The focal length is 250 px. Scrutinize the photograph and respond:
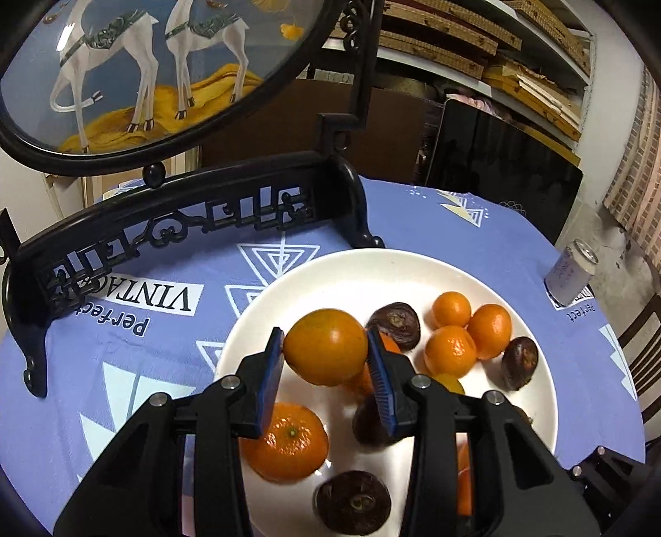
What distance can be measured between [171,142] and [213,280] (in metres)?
0.127

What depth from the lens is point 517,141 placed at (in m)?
0.710

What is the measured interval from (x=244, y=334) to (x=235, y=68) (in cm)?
18.6

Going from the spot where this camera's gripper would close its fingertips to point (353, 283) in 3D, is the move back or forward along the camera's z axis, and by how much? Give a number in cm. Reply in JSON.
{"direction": "forward", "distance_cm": 7.8}

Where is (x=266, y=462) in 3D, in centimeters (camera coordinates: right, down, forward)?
(-2.9, 9.1, 9.2)

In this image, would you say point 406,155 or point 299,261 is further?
point 406,155

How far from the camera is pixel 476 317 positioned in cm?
17.2

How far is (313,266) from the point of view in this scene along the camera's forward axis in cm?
19.5

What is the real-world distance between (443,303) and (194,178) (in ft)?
0.726

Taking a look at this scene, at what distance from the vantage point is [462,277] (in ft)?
0.706

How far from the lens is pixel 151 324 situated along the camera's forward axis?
17.1 cm

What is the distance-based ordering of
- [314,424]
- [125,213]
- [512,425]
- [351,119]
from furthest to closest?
[351,119] > [125,213] > [314,424] > [512,425]

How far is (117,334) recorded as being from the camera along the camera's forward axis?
0.155m

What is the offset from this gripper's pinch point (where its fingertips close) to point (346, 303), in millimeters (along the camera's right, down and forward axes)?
(15, -8, 71)

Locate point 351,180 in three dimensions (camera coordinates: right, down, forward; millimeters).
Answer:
(24, -87, 236)

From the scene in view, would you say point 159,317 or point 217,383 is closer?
point 217,383

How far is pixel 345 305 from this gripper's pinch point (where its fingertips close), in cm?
7.1

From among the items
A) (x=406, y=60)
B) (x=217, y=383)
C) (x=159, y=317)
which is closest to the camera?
(x=217, y=383)

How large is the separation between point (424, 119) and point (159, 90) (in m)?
0.933

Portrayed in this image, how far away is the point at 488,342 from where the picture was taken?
16.0 cm

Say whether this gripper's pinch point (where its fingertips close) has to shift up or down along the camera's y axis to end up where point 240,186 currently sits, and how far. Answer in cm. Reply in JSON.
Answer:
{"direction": "up", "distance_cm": 10.7}

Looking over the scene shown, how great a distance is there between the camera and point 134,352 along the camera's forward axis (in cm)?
15.0

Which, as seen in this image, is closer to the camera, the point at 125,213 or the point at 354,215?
the point at 125,213

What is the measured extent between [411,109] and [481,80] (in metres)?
0.378

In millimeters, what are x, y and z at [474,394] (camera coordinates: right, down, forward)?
(116, 99, 158)

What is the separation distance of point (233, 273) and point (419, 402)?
200 millimetres

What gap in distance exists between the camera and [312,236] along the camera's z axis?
28.3 cm
